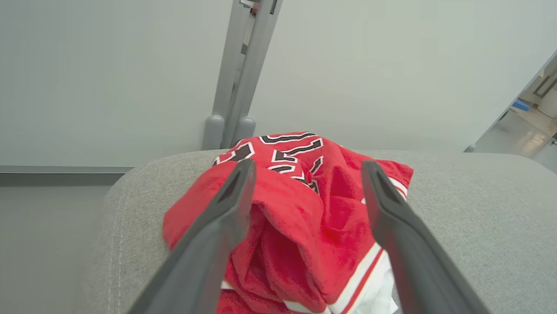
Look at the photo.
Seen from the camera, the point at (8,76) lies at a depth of forty-three centimetres.
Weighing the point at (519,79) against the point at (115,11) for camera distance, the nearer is the point at (115,11).
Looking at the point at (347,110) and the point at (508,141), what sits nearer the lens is the point at (347,110).
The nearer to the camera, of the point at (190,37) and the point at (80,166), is the point at (190,37).
